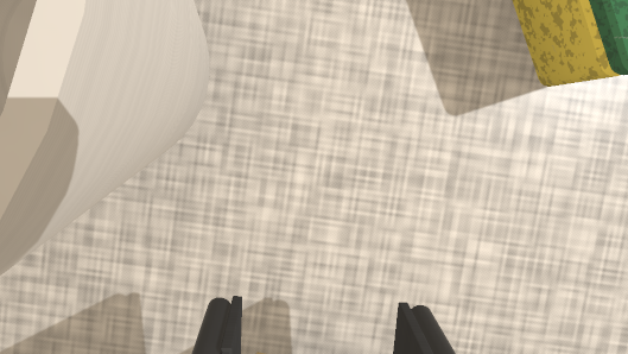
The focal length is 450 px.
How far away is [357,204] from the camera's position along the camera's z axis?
0.14 meters

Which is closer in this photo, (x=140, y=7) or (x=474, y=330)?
(x=140, y=7)

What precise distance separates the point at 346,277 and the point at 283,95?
60 millimetres

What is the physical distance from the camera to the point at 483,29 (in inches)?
5.44

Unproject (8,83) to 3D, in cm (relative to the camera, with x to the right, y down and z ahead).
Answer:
(-9.0, -2.7, 12.9)

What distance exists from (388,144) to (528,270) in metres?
0.06

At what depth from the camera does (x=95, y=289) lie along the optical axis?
14.1 centimetres

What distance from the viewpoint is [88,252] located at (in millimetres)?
140

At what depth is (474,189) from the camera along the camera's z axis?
5.65 inches

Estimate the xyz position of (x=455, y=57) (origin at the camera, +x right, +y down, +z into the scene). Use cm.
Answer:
(4.3, -3.6, 13.9)

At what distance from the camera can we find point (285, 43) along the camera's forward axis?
136 millimetres

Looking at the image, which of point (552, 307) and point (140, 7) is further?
point (552, 307)

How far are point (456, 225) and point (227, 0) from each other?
9.9 cm

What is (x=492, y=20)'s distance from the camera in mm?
138

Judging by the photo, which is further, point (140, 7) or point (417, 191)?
point (417, 191)

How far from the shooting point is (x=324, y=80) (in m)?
0.14

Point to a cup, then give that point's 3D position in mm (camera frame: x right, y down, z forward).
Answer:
(58,102), at (-16, -5, 29)
